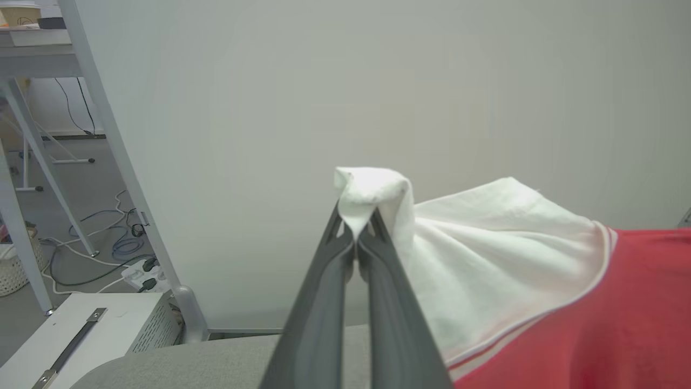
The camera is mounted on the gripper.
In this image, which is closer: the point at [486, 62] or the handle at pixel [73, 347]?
The point at [486, 62] is closer.
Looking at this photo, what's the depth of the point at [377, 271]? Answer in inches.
I'd estimate 2.8 inches.
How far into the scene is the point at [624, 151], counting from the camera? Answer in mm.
About 447 millimetres.
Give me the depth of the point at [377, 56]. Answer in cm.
Its depth is about 37.5 centimetres.
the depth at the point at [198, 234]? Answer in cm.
Depth: 52.3 centimetres.
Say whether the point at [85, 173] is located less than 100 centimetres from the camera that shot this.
No
